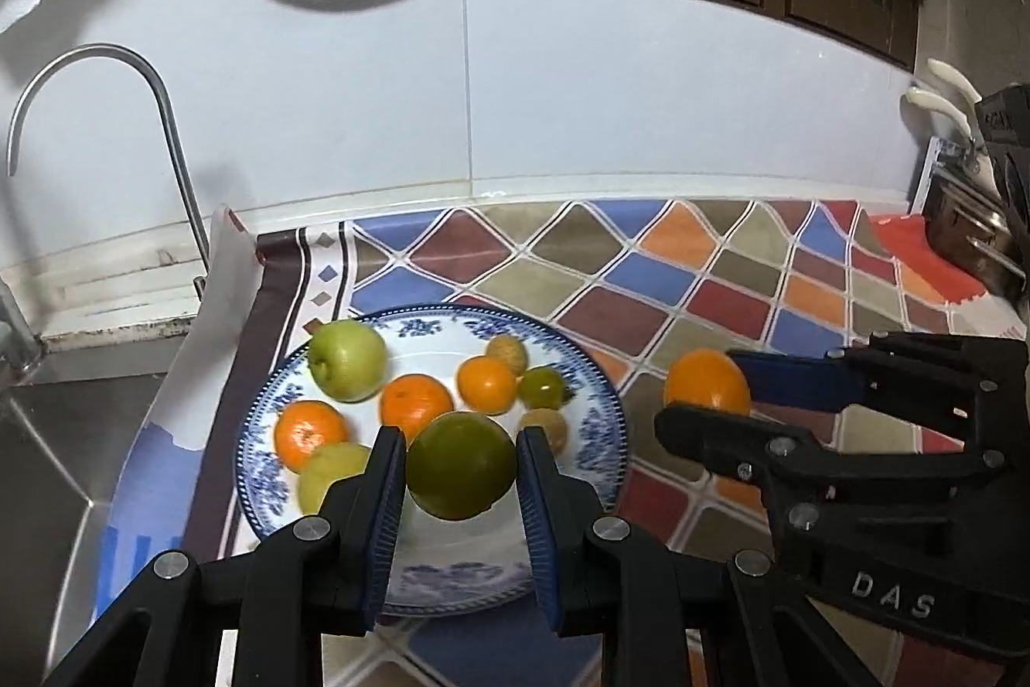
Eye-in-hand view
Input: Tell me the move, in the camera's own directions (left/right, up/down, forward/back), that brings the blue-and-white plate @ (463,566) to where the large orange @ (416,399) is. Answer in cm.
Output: left: 2.4cm / up: 6.9cm / forward: 5.0cm
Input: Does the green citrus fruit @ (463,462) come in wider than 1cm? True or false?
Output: true
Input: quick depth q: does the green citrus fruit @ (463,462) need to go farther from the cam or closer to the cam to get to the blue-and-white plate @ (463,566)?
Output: farther
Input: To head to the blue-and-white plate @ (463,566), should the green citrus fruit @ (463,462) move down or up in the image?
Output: down
